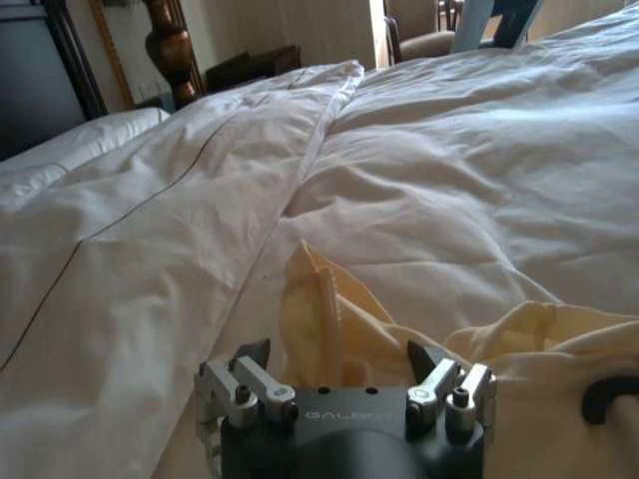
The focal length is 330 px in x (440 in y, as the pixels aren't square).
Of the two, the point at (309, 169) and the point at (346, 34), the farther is the point at (346, 34).
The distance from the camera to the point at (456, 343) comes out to 22 centimetres.
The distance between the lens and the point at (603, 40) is 76 centimetres.
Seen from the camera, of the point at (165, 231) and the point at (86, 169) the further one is the point at (86, 169).
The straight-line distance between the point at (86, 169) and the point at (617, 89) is 92 centimetres.
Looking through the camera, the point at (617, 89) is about 51 centimetres away.
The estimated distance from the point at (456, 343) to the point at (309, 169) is 36 centimetres.
